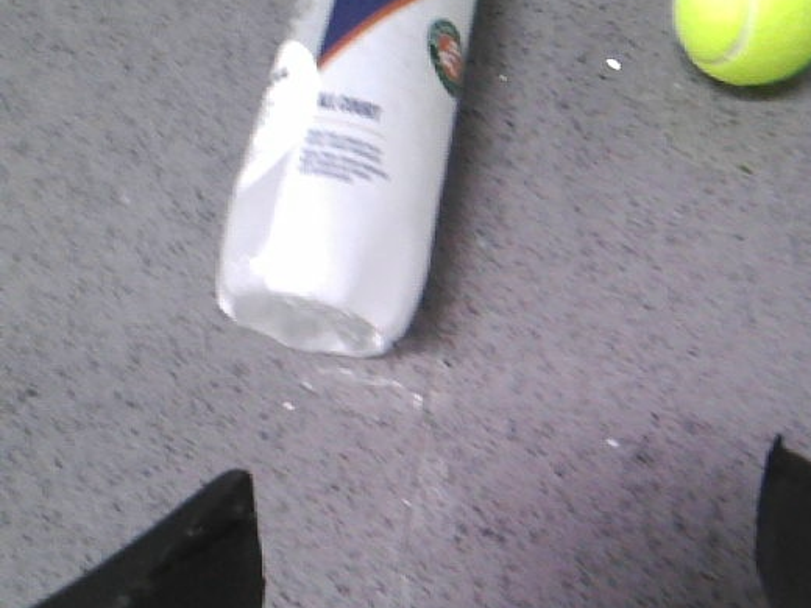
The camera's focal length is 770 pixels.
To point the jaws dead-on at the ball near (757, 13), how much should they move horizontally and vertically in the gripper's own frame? right by 9.8 centimetres and up by 7.2 centimetres
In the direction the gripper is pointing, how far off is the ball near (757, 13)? approx. 22.5 centimetres
